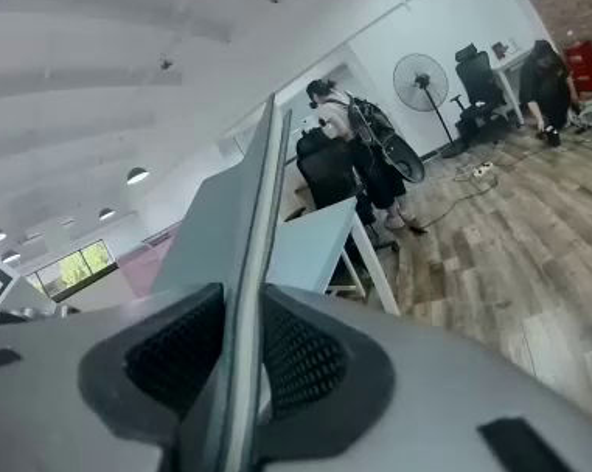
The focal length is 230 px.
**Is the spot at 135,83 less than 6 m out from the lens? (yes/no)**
yes

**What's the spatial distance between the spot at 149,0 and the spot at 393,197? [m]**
3.52

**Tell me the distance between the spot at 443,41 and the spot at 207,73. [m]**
3.96

